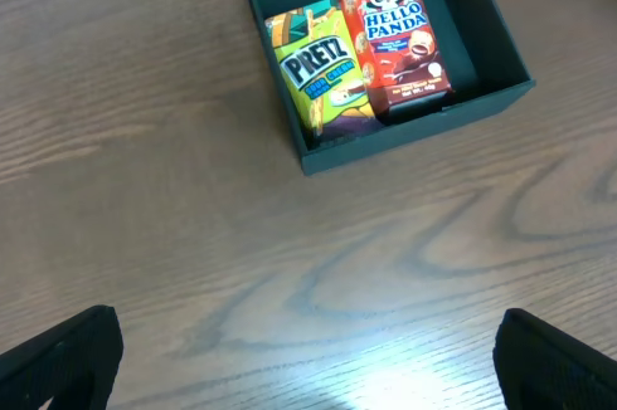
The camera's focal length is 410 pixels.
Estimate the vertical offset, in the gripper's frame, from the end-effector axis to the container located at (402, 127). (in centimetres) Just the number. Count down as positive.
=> 3.3
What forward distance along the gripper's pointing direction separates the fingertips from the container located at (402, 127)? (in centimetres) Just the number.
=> 24.7
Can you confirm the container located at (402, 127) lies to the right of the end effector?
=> Yep.
